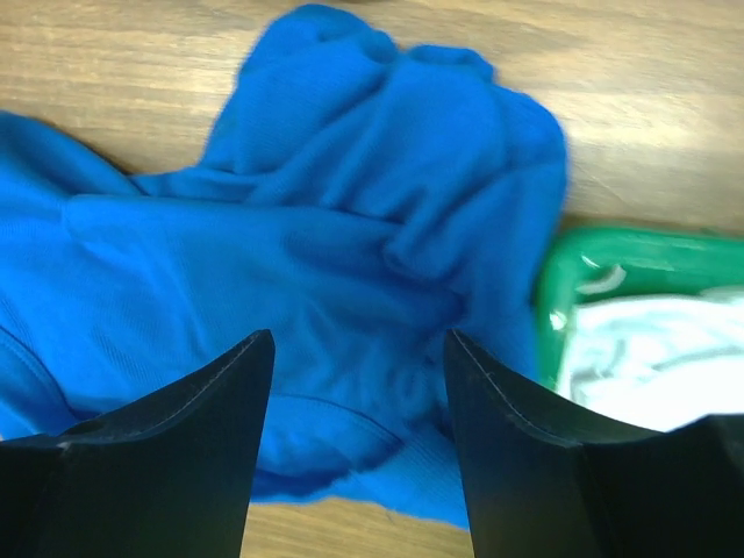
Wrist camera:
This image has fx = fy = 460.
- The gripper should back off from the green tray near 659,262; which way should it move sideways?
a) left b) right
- a
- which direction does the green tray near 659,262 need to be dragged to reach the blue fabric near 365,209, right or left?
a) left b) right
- a
